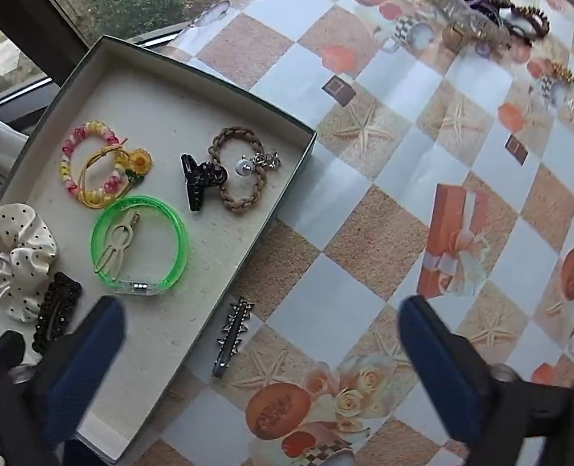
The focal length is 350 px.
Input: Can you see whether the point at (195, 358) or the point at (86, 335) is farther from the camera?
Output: point at (195, 358)
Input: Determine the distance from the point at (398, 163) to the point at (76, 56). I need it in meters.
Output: 0.693
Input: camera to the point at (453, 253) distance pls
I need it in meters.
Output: 0.258
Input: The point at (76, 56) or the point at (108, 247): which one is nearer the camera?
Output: point at (108, 247)
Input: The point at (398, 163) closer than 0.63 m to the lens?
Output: Yes
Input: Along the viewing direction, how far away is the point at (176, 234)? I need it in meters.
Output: 0.251
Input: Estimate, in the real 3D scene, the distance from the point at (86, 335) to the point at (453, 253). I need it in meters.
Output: 0.257
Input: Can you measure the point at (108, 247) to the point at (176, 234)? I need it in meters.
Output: 0.056
